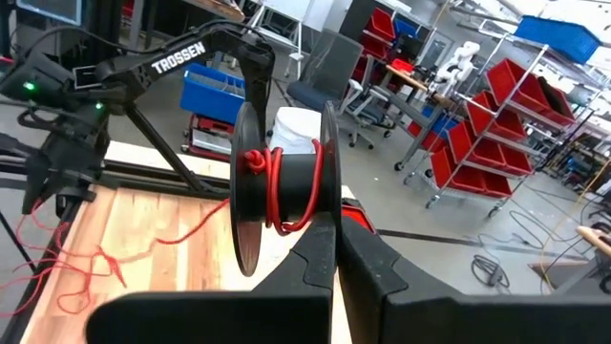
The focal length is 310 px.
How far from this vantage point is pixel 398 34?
4760 mm

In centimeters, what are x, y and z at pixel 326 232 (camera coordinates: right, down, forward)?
(0.5, 1.6, 8.6)

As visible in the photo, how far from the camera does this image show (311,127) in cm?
199.8

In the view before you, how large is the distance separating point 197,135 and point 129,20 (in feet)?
2.903

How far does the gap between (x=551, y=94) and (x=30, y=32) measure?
4417 millimetres

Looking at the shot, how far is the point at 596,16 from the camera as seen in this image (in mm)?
3769

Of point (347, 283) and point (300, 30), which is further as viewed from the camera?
point (300, 30)

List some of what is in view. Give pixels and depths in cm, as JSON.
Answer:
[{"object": "black spool", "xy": [282, 186], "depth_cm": 12.8}]

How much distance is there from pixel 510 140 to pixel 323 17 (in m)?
3.227

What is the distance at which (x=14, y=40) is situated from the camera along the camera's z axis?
198.4 centimetres

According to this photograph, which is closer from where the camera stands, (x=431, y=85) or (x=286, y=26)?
(x=431, y=85)

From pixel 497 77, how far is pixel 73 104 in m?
3.455

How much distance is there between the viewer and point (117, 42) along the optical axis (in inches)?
20.89

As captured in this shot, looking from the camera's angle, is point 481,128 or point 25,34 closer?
point 25,34

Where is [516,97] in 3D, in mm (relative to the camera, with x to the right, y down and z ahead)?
(1968, -709, 2869)

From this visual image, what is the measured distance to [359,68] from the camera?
3.954 m

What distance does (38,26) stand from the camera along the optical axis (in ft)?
6.457

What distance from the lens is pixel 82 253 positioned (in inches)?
20.58
